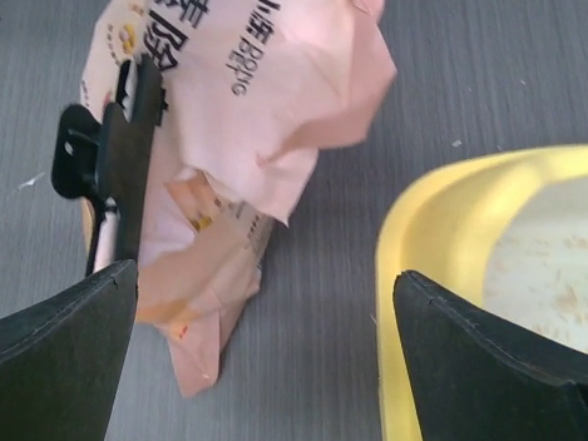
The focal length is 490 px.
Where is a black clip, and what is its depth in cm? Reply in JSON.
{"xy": [102, 159], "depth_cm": 17.7}
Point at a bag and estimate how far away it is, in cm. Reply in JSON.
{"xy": [255, 13], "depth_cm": 23.7}
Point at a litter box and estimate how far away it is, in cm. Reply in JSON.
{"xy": [551, 238], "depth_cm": 37.0}
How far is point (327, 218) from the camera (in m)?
0.379
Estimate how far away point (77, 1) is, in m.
0.434
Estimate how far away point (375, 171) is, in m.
0.389
